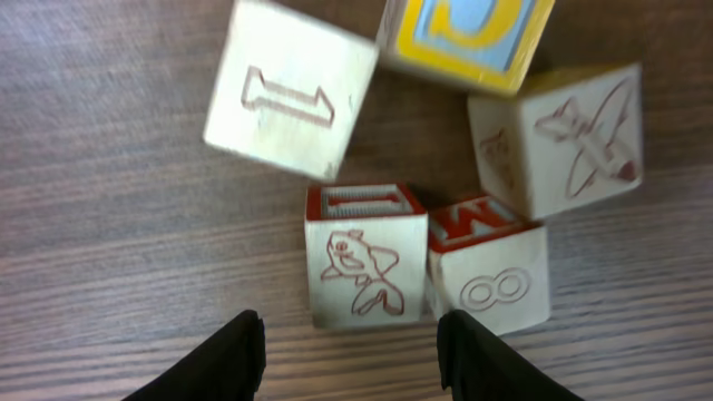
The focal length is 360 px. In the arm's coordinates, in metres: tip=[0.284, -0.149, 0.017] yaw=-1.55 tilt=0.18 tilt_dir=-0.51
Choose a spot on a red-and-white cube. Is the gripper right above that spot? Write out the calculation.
Red-and-white cube: at (486, 244)
Where the gripper would land: (354, 329)
Gap right in the image ≈ 0.032 m
Gap up in the image ≈ 0.023 m
Image right, in the arm's axes = (cos(yaw), sin(yaw)) = (cos(-1.55), sin(-1.55)) = (0.021, -1.000)
Image up, in the arm's axes = (-sin(yaw), cos(yaw)) = (1.000, 0.021)
Move = gap right × image right + gap up × image up = 0.032 × (0.021, -1.000) + 0.023 × (1.000, 0.021) = (0.024, -0.032) m
Goal = tip + move = (0.284, -0.149) + (0.024, -0.032) = (0.308, -0.181) m
Distance to move = √(0.024² + (-0.032)²) = 0.040 m
Lined up (within 0.02 m)? 0.040 ≥ 0.02, so no
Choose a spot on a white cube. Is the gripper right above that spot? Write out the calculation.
White cube: at (298, 65)
Where the gripper would land: (354, 329)
Gap right in the image ≈ -0.012 m
Gap up in the image ≈ 0.064 m
Image right, in the arm's axes = (cos(yaw), sin(yaw)) = (cos(-1.55), sin(-1.55)) = (0.021, -1.000)
Image up, in the arm's axes = (-sin(yaw), cos(yaw)) = (1.000, 0.021)
Move = gap right × image right + gap up × image up = -0.012 × (0.021, -1.000) + 0.064 × (1.000, 0.021) = (0.064, 0.013) m
Goal = tip + move = (0.284, -0.149) + (0.064, 0.013) = (0.348, -0.136) m
Distance to move = √(0.064² + 0.013²) = 0.065 m
Lined up (within 0.02 m)? 0.065 ≥ 0.02, so no
